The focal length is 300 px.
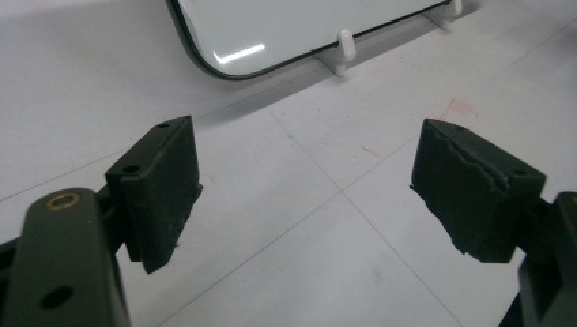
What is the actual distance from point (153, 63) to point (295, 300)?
0.609ft

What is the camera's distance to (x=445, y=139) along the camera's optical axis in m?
0.090

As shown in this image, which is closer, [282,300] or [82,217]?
[82,217]

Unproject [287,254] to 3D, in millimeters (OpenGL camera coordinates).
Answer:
(0, -48, -158)

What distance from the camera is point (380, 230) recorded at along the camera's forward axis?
6.95 inches

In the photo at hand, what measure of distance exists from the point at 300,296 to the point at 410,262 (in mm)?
69

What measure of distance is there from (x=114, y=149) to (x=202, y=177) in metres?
0.053

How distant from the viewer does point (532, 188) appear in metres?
0.071

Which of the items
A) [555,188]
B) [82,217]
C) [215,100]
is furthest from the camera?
[555,188]

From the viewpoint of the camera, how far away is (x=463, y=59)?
11.94 inches

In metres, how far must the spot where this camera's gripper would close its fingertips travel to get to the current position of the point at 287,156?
0.085

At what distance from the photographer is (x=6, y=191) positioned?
146 mm

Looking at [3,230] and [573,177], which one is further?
[573,177]

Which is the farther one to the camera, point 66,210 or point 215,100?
point 215,100

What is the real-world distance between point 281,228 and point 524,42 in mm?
389

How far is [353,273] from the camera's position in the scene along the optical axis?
15.9cm

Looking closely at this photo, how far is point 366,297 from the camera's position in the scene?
0.153m

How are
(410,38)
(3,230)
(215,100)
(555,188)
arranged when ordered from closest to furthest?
(3,230), (215,100), (555,188), (410,38)

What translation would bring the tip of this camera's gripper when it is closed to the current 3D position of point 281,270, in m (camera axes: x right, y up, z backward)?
(-0.009, -0.060, -0.045)

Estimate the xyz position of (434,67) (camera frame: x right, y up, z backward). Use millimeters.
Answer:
(141, 93, -284)

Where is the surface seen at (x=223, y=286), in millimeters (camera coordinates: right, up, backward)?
(-31, -59, -143)

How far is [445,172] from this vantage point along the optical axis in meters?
0.090

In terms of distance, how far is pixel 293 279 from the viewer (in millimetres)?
151

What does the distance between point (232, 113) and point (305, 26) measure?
0.258ft

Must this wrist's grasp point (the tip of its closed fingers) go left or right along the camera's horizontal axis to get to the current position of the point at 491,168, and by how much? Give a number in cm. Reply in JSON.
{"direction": "right", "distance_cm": 4.7}

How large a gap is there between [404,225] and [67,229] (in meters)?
0.171

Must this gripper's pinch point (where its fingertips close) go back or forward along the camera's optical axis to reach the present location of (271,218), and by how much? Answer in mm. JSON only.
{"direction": "forward", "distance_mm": 59}
